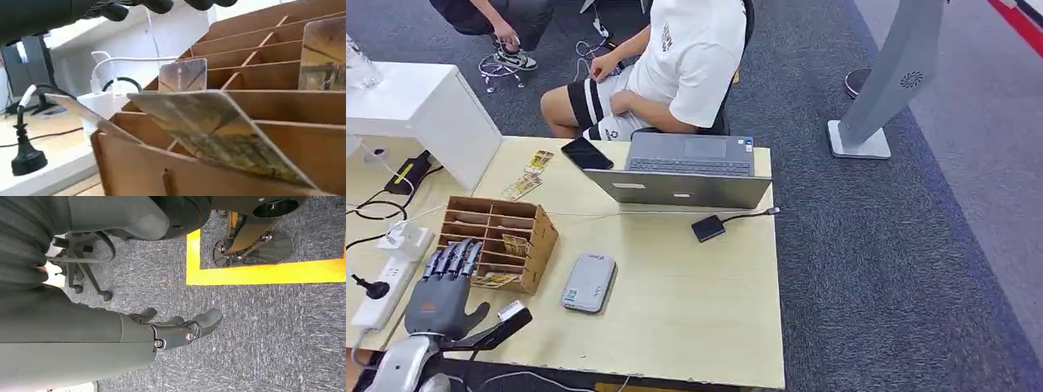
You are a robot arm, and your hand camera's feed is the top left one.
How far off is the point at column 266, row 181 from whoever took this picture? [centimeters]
It's roughly 11.0cm from the lens.
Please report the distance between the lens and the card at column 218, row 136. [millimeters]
Looks like 103mm.
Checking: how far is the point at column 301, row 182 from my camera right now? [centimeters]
I'd estimate 10.0cm.
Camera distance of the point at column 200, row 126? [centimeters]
I'd estimate 10.3cm.
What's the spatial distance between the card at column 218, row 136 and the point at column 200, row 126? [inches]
That's roughly 0.3in.
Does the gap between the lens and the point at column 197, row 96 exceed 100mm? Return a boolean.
False
